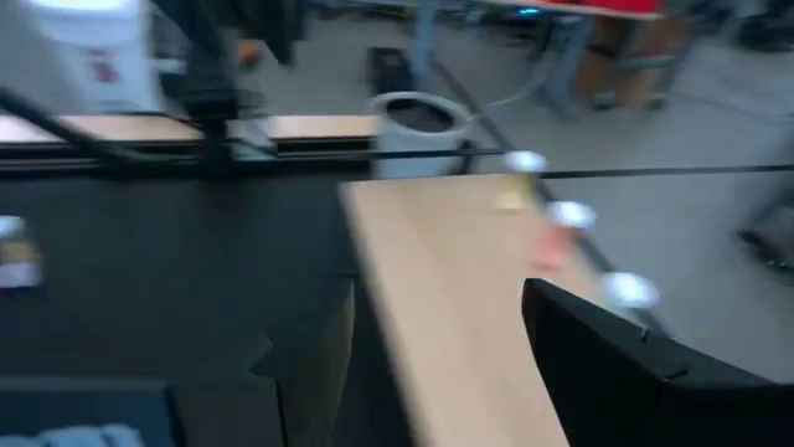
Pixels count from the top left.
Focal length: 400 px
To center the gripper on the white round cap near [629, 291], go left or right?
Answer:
right
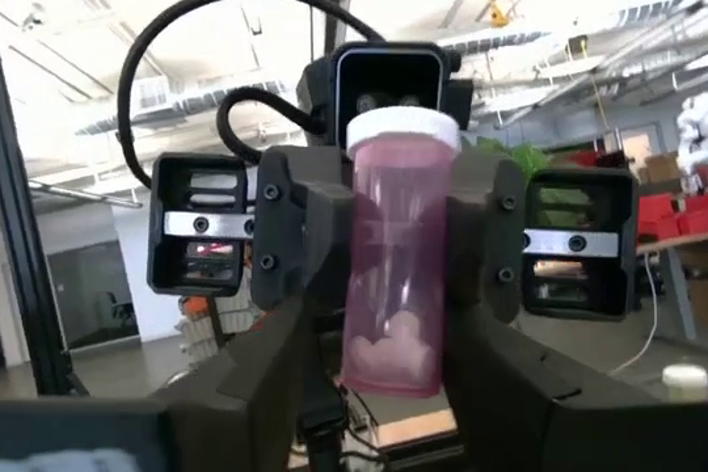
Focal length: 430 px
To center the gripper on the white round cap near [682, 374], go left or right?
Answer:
right
